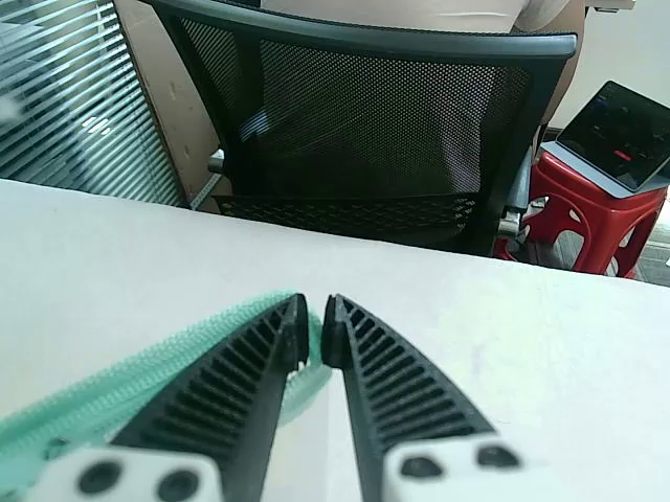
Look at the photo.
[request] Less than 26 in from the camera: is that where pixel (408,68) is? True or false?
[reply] true
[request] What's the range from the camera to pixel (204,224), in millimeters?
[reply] 430 mm
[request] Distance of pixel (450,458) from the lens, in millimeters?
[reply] 76 mm
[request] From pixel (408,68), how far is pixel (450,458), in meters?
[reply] 0.493 m
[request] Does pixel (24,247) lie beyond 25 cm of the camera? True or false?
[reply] true
